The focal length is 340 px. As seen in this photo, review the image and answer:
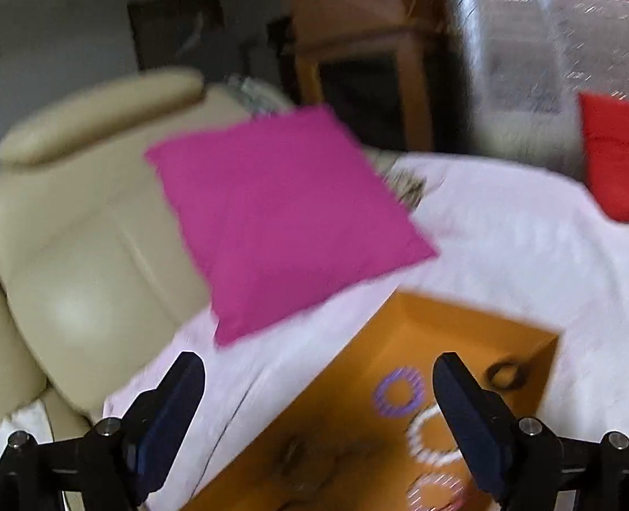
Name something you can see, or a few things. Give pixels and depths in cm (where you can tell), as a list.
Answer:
- cream leather sofa (54, 245): 43.7 cm
- magenta cushion (283, 217): 49.0 cm
- silver panel (596, 50)
- orange box (429, 323): 38.1 cm

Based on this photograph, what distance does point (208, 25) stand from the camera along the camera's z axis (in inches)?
138.10

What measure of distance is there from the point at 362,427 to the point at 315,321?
0.19 metres

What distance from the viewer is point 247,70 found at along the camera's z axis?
3.93 m

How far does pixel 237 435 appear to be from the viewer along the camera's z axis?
330 mm

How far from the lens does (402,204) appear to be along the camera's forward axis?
59.1 centimetres

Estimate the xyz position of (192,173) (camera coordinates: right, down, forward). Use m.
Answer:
(-0.188, -0.127, 0.494)

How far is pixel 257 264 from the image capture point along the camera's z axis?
0.46 metres

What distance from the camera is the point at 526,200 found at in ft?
1.89

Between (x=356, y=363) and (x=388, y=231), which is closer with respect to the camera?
(x=356, y=363)

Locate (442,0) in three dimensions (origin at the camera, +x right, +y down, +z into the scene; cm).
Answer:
(39.4, -79.4, 79.5)

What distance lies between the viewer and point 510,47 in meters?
0.76

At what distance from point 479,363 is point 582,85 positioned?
3.052 feet

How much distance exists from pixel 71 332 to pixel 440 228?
0.67 metres

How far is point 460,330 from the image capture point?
351 millimetres

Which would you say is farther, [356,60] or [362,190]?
[356,60]

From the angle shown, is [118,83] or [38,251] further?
[118,83]

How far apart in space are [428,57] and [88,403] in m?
1.12
